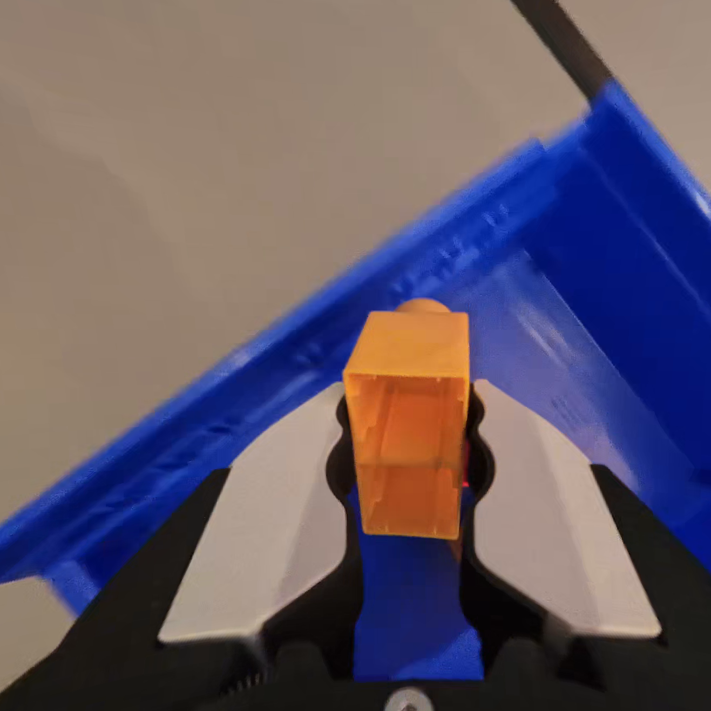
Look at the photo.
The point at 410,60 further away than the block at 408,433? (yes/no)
yes
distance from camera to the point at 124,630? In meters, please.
0.063 meters
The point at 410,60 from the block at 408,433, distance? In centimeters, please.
24.8 centimeters
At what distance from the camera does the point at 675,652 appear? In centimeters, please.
4.9 centimeters
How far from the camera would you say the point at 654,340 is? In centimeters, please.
19.5 centimeters
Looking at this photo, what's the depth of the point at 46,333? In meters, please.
0.267 meters
